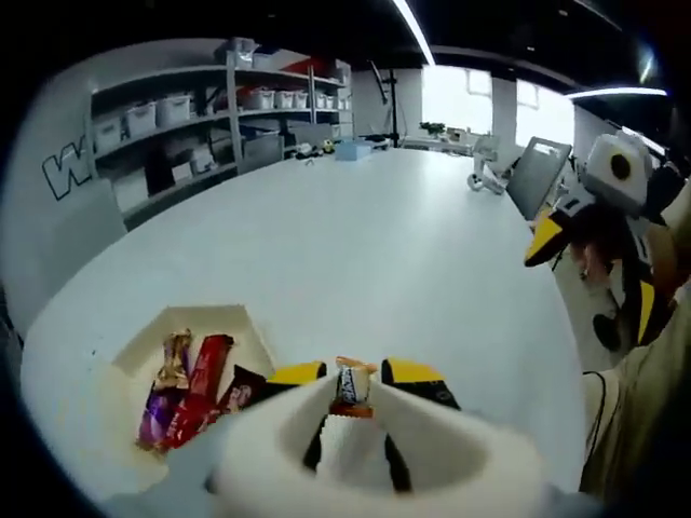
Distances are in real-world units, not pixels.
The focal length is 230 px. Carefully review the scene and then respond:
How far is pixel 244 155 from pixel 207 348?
2281mm

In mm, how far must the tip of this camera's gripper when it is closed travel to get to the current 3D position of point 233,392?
109

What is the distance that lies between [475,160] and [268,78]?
2677 millimetres

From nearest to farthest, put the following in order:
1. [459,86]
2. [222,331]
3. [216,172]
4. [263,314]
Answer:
[222,331] → [263,314] → [216,172] → [459,86]

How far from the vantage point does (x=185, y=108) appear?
1.241 meters

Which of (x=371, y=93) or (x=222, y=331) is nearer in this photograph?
(x=222, y=331)

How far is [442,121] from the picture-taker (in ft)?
13.519

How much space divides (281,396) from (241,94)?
318.8 centimetres

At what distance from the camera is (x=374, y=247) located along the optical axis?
35.7cm

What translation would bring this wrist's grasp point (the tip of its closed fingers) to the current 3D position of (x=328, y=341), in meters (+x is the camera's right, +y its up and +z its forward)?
(-0.019, -0.029, 0.089)

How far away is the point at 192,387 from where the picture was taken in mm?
139

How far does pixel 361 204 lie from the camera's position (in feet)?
1.708

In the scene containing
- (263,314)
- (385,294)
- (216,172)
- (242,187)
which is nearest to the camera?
(263,314)

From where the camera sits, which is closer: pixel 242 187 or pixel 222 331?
pixel 222 331

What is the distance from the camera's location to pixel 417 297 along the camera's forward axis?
0.850 ft

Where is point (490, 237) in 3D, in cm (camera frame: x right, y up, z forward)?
(26.6, 4.2, 37.2)

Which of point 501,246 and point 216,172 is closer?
point 501,246

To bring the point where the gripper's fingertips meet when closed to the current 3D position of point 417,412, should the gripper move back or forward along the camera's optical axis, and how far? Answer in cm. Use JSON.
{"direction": "back", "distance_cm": 6.5}

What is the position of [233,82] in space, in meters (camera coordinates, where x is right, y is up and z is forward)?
(-1.136, 1.730, 1.486)

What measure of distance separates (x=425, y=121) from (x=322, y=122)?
8.035ft

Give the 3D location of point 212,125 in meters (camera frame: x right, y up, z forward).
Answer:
(-1.587, 1.544, 1.919)

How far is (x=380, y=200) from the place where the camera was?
0.542m

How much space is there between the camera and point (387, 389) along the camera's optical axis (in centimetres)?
7.9

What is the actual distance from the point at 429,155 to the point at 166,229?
55.75 inches

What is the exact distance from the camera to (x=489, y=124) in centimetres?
368.4

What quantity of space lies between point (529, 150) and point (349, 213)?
39.49 inches

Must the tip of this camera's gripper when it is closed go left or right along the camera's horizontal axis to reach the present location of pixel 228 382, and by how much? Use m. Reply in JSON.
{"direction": "left", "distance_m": 0.108}
